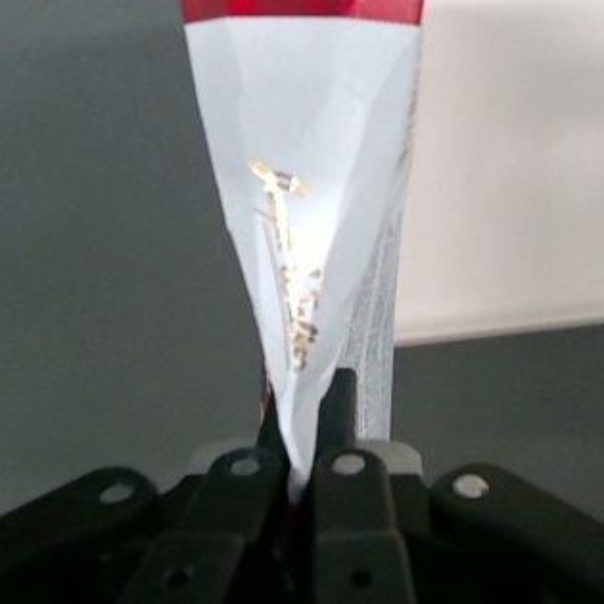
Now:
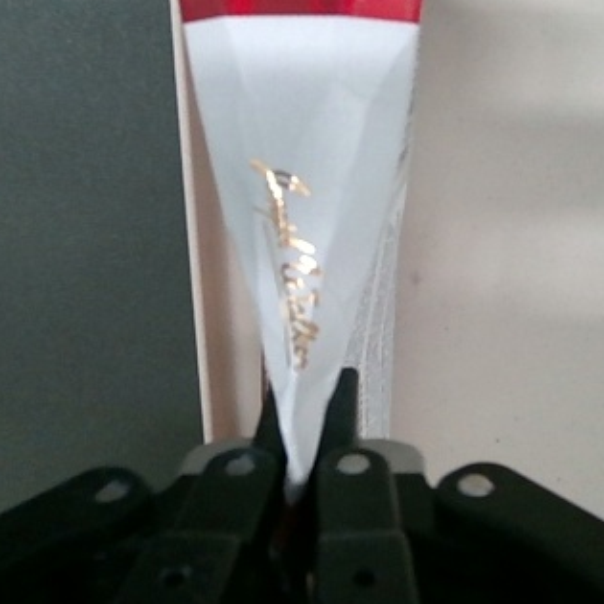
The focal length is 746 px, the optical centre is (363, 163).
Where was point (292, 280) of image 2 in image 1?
moved
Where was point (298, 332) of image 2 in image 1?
moved
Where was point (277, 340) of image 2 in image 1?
moved
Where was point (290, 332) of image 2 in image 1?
moved
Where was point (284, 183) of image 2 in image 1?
moved
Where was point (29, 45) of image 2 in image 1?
out of view
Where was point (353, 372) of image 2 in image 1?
on the gripper
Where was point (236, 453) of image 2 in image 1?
on the gripper
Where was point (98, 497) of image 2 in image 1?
on the gripper
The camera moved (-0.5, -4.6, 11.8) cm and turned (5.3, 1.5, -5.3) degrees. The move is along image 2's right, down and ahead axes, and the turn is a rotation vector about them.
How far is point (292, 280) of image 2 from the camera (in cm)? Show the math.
Match in image 1: it moved, so can't triangulate
Estimated depth ≈ 12.3 cm
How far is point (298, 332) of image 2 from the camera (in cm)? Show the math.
Match in image 1: it moved, so can't triangulate
Estimated depth ≈ 12.3 cm
